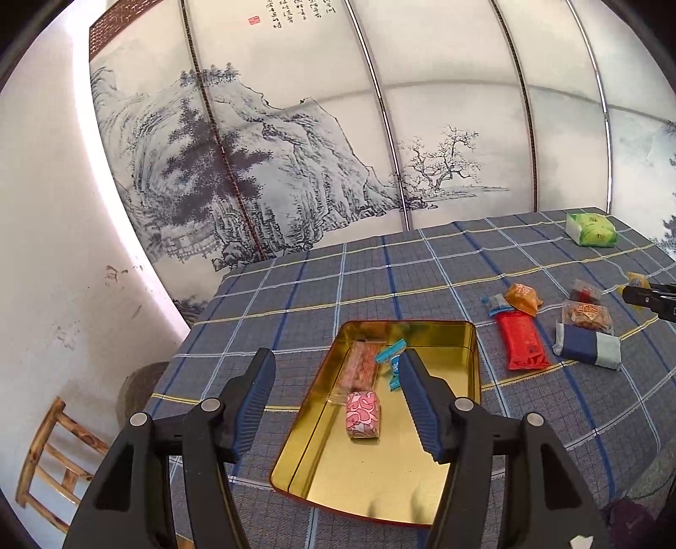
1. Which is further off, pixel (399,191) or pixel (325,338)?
Pixel (399,191)
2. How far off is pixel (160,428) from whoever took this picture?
6.2 centimetres
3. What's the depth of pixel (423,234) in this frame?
64.8 centimetres
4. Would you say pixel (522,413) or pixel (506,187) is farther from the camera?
Pixel (506,187)
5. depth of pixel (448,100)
57.8 centimetres
